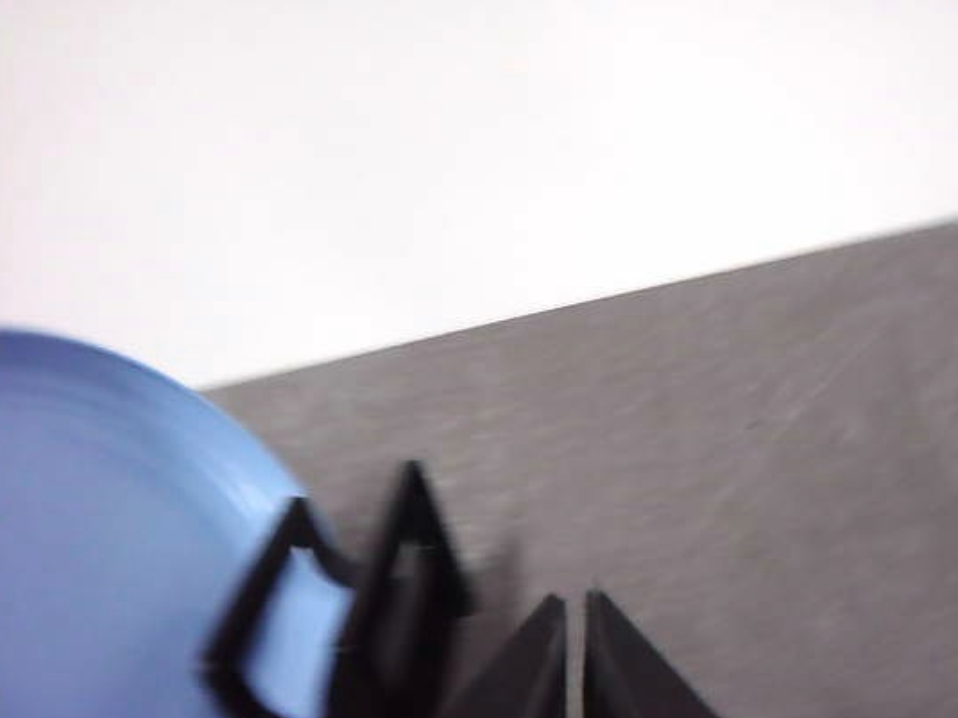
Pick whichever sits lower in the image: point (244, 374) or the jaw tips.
the jaw tips

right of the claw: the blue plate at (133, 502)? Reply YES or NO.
NO

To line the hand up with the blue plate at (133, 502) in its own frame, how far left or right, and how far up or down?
left by 181 mm; down by 78 mm

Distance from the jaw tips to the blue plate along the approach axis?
197 mm

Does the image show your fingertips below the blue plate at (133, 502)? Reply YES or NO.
YES

